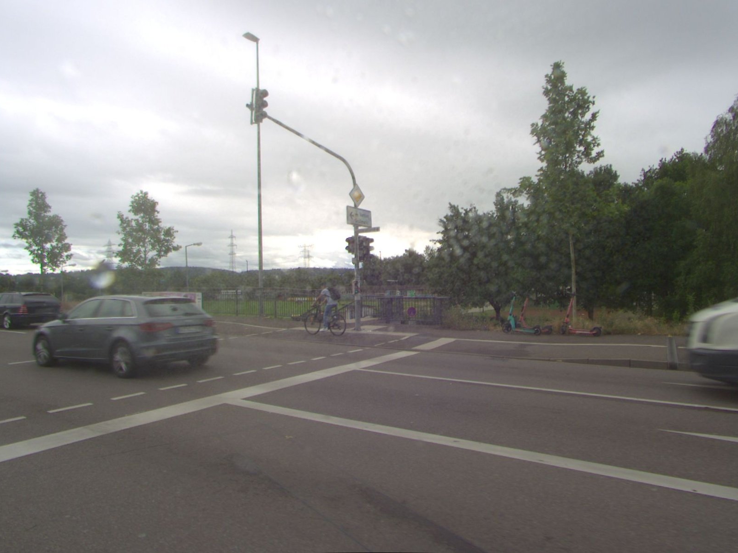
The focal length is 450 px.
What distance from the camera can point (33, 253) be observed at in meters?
32.0

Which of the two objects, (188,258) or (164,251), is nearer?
(164,251)

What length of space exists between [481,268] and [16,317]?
3353 cm

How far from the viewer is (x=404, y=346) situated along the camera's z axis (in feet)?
39.5

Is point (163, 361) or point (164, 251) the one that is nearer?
point (163, 361)

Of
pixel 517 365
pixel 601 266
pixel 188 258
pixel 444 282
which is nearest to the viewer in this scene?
pixel 517 365

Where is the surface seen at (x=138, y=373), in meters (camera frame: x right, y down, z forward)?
(-3.94, 1.61, 7.77)

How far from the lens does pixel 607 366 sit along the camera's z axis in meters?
9.03

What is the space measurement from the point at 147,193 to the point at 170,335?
22.5 meters

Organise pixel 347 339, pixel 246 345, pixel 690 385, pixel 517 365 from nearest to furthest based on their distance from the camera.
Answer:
1. pixel 690 385
2. pixel 517 365
3. pixel 246 345
4. pixel 347 339

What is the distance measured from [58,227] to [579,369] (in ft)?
116

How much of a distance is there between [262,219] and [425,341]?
1104cm

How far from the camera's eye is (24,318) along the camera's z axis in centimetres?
1750

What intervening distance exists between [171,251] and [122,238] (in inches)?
108

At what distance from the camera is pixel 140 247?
26.8 meters

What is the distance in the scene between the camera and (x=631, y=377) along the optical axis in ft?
25.5

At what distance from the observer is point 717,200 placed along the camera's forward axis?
3248 cm

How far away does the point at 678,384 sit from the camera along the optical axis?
7.31 m

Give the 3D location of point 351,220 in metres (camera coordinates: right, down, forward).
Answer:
(-0.60, -1.84, 15.44)

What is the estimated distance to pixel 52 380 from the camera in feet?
25.1

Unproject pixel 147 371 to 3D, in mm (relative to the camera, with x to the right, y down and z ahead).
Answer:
(-3720, 1540, 7659)

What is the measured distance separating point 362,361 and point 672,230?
118ft

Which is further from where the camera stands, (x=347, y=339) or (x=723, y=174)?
(x=723, y=174)
